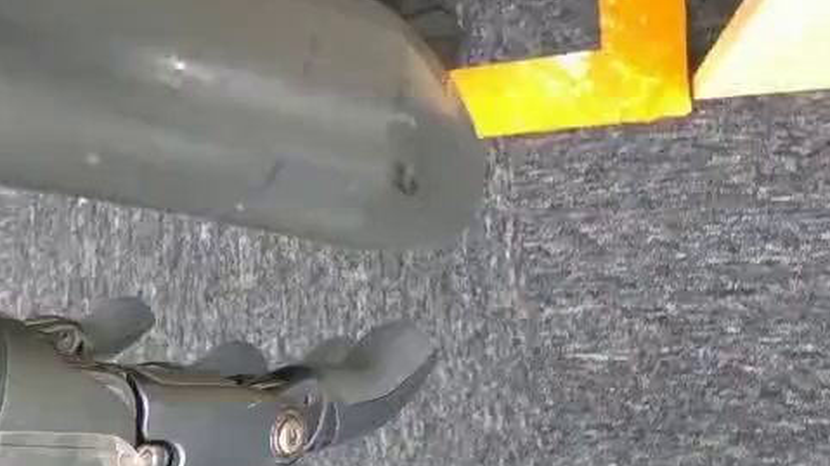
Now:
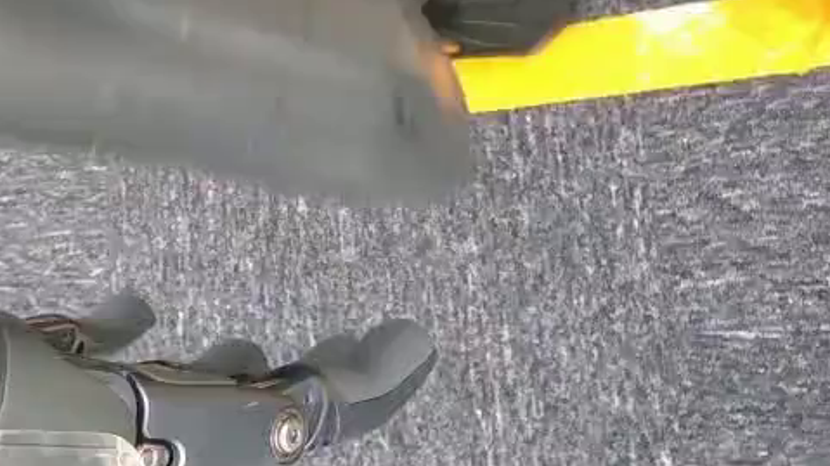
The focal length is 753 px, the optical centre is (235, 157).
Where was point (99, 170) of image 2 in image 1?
[8, 194]
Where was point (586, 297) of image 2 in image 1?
[463, 322]
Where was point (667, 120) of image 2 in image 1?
[536, 160]
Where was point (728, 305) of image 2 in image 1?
[585, 330]
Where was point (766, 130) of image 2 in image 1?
[618, 172]
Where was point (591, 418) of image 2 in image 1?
[466, 436]
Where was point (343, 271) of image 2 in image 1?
[242, 297]
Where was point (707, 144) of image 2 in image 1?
[569, 183]
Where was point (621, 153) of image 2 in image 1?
[495, 190]
